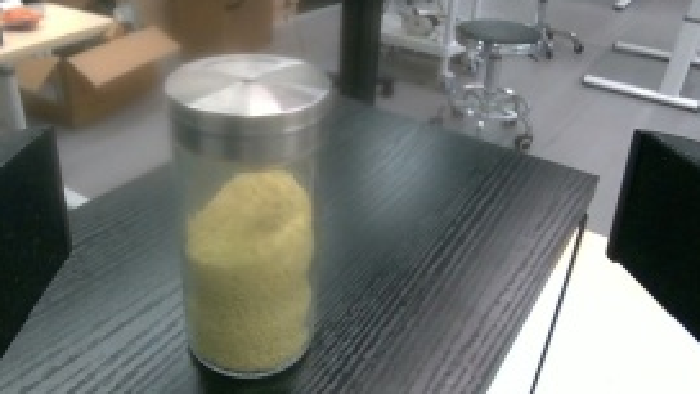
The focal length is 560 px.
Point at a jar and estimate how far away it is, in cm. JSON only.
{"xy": [248, 101], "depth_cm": 15.2}
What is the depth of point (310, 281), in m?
0.187
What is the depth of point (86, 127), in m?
2.239
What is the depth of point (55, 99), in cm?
220.8
